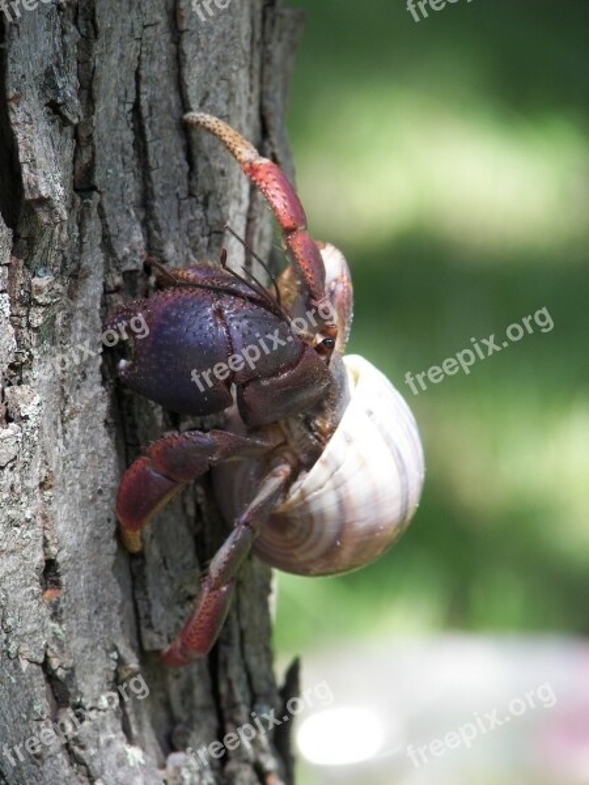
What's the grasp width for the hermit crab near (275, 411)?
4.4 cm wide.

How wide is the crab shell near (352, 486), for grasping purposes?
About 3.2 cm.

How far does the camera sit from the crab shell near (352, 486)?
I'd say 23.4 cm.

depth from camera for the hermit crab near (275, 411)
The depth is 22.9 cm.

